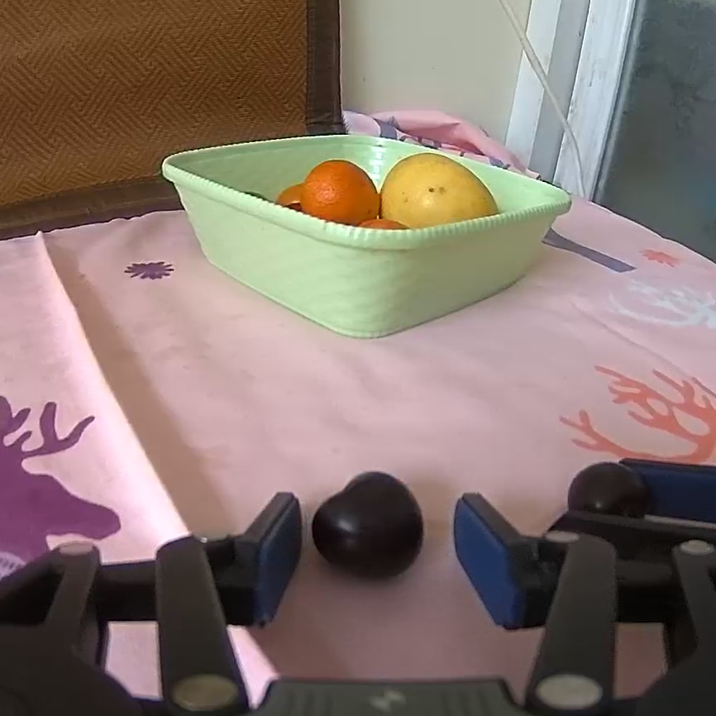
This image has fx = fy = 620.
(1) From where the camera sits, is the yellow fruit at x=435, y=193 farther or closer than the dark plum?
Solution: farther
(2) The yellow fruit at x=435, y=193 doesn't move. Which direction in the frame, up or down, does the dark plum have to travel to reach it?
Solution: up
(3) camera-relative depth of the green bowl at x=373, y=285 versus the dark plum: closer or farther?
Solution: farther
(4) With fingers that open to 60 mm, is the dark plum narrow enough for the gripper to close around it?
Solution: Yes
(5) vertically in the picture, does the green bowl at x=373, y=285 go down or up to reach the dark plum?
Solution: down
